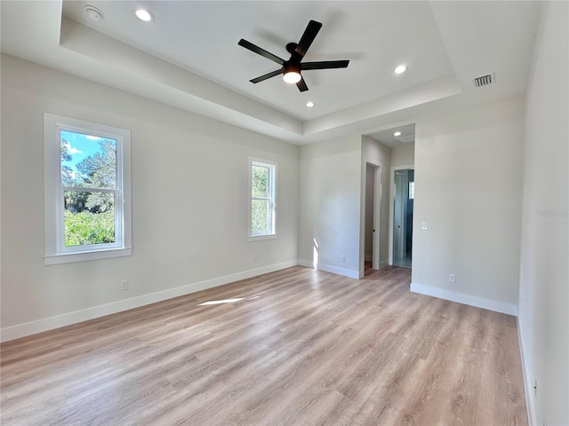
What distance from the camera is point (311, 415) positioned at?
1618 millimetres

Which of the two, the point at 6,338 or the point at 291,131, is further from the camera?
the point at 291,131

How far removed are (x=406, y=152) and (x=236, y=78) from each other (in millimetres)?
4210

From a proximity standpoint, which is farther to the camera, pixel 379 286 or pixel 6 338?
pixel 379 286

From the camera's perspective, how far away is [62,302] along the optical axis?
2.74 meters

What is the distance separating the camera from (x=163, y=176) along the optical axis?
3.53 m

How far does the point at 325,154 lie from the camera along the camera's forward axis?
5.24m

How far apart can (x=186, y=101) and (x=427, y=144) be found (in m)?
3.74

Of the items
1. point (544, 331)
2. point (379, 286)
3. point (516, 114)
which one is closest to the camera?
point (544, 331)

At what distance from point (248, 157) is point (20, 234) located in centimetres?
327

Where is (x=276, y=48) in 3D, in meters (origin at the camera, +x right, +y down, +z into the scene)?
(-0.10, -1.88, 2.71)

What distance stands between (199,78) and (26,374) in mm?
3576

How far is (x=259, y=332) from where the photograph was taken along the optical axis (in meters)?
2.69

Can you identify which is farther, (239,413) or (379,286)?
(379,286)

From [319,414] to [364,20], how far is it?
331 cm

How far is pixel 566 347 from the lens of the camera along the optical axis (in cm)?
87

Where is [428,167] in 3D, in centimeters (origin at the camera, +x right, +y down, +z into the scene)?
(230, -73, 380)

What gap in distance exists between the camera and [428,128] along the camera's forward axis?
3783 mm

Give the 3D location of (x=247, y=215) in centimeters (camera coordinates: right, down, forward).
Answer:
(-73, 4, 470)

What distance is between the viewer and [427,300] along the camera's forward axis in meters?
3.60

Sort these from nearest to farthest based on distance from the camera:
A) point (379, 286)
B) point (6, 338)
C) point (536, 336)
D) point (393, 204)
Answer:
point (536, 336), point (6, 338), point (379, 286), point (393, 204)

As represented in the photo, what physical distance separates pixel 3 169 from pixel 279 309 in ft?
11.1

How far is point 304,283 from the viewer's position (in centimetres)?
439
